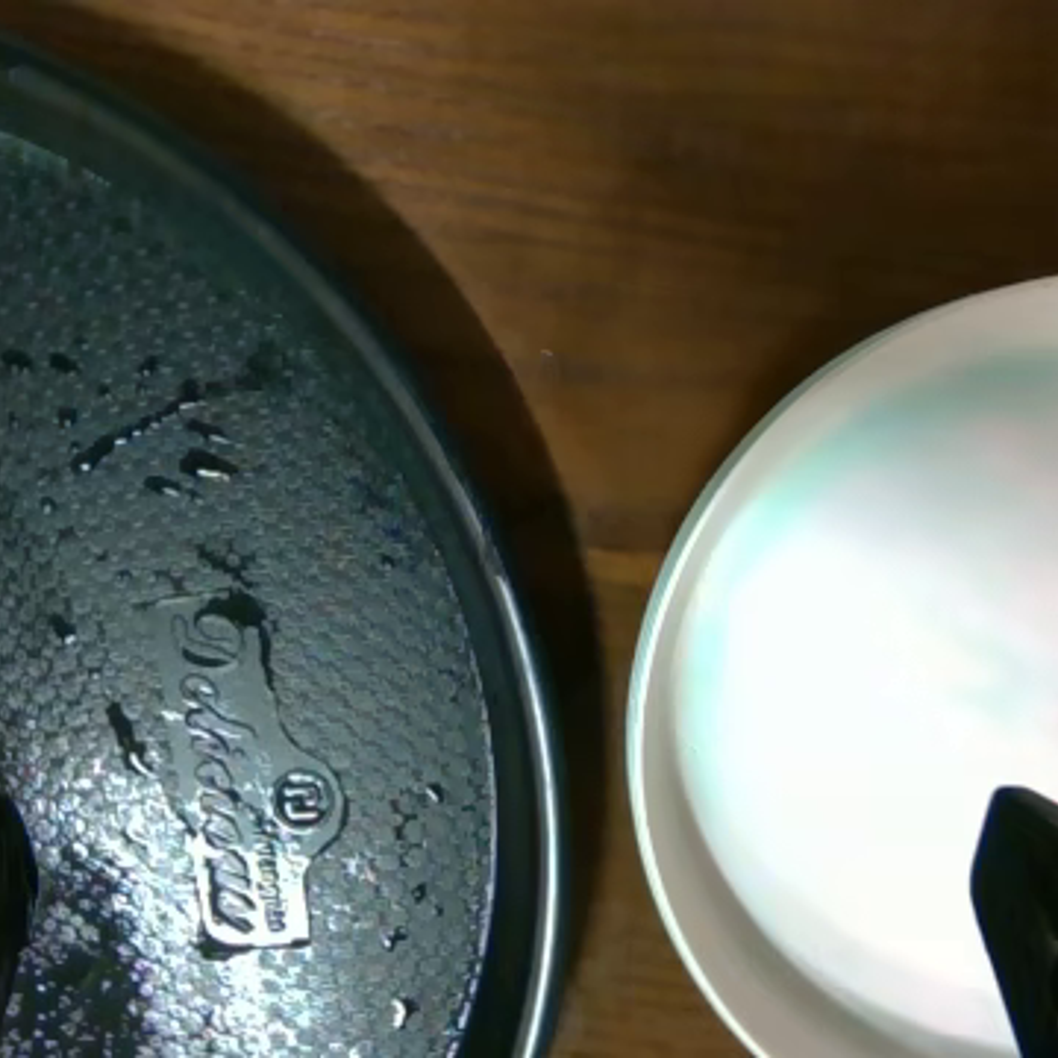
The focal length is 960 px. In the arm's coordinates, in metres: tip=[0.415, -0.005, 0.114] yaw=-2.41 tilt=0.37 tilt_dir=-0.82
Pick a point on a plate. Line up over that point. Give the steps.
Plate: at (1044, 571)
Where the gripper would land: (492, 656)
Error right in the image ≈ 0.119 m
Error up in the image ≈ 0.018 m
Image right, in the arm's axes = (cos(yaw), sin(yaw)) = (cos(-2.41), sin(-2.41)) = (-0.744, -0.668)
Image up, in the arm's axes = (-sin(yaw), cos(yaw)) = (0.668, -0.744)
Move = error right × image right + error up × image up = 0.119 × (-0.744, -0.668) + 0.018 × (0.668, -0.744) = (-0.077, -0.093) m
New position = tip + move = (0.415, -0.005) + (-0.077, -0.093) = (0.338, -0.098) m
Length of the move = √((-0.077)² + (-0.093)²) = 0.121 m
Already lined up (within 0.02 m)? 0.121 ≥ 0.02, so no
